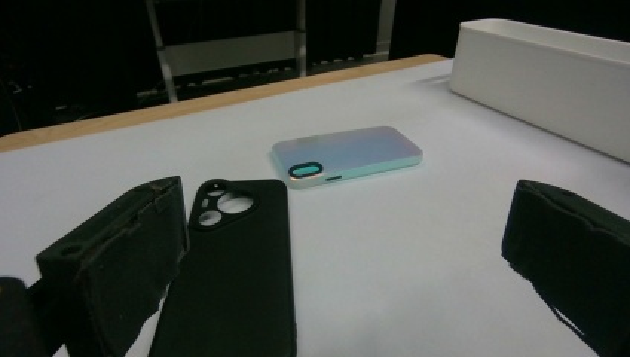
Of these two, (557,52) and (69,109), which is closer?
(557,52)

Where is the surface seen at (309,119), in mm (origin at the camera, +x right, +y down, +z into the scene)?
(-7, -76, 413)

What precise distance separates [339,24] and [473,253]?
2.510 m

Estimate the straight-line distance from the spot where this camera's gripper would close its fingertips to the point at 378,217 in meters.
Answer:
0.162

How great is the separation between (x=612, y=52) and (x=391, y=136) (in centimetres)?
29.0

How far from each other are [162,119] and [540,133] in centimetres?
46.9

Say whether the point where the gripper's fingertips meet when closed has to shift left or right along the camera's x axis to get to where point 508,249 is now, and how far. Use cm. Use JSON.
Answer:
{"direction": "right", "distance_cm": 4.3}

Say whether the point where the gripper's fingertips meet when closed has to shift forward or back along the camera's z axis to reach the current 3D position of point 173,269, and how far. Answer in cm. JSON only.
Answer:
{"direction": "back", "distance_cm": 3.0}

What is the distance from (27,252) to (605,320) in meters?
0.314

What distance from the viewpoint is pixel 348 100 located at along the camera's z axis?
1.528ft

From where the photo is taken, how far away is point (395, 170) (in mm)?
325

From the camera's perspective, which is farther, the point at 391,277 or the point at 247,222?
the point at 247,222

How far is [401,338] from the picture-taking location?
0.608 ft

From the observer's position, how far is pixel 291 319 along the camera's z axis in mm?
186

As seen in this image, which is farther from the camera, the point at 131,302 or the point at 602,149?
the point at 602,149

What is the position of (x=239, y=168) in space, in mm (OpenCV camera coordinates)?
(-75, -10, 322)

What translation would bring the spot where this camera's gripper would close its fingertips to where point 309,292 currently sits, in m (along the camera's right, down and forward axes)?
(-0.013, 0.066, 0.096)

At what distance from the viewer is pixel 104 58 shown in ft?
4.757

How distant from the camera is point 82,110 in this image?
1.686 m

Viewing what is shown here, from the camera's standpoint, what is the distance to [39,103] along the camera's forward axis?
1.545 m

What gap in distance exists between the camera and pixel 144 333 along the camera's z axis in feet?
0.603

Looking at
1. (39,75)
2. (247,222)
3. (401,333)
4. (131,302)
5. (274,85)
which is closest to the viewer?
(131,302)

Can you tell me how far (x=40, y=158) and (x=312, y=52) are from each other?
2.328m

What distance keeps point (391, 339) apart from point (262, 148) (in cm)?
23.5

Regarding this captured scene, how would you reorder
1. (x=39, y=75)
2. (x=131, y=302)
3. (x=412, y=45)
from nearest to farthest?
(x=131, y=302) < (x=412, y=45) < (x=39, y=75)

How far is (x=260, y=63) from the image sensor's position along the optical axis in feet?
6.003

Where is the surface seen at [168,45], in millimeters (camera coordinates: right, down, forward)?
(-703, -642, 1541)
